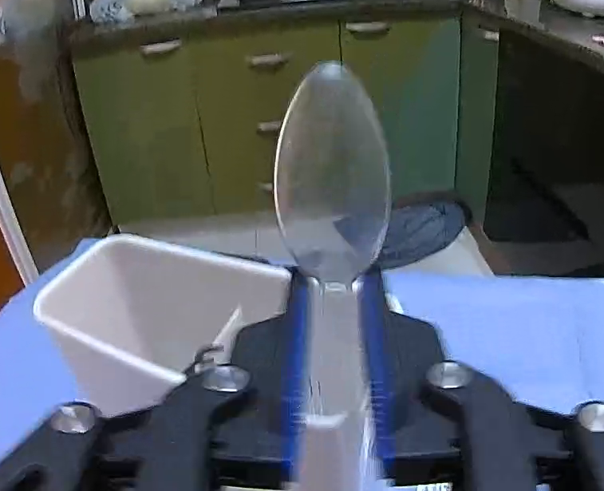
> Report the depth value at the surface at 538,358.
332 millimeters
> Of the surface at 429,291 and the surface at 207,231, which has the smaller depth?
the surface at 429,291
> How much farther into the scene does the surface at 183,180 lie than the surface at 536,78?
658 millimeters
